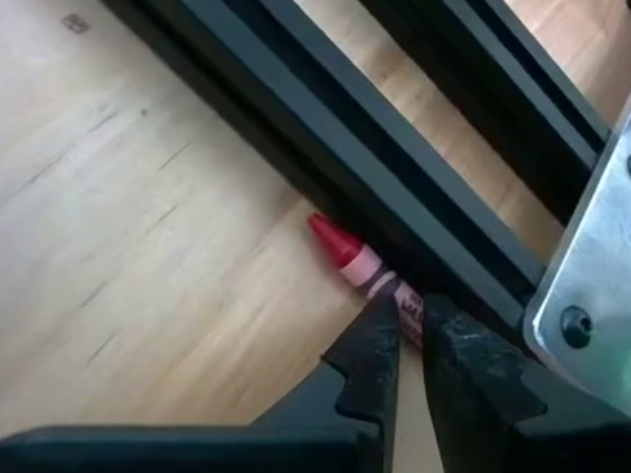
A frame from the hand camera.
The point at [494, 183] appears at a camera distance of 0.141 metres.
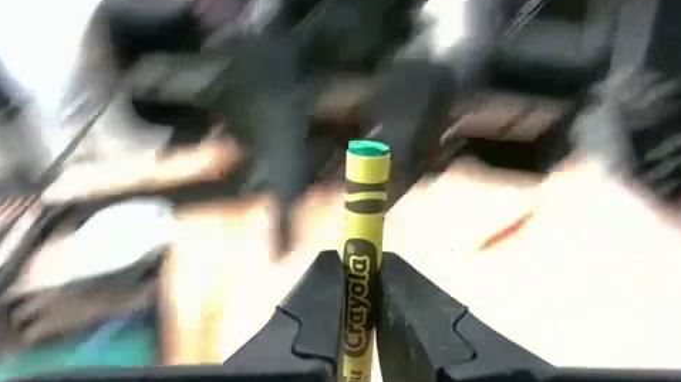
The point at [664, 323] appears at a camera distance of 0.401 metres.
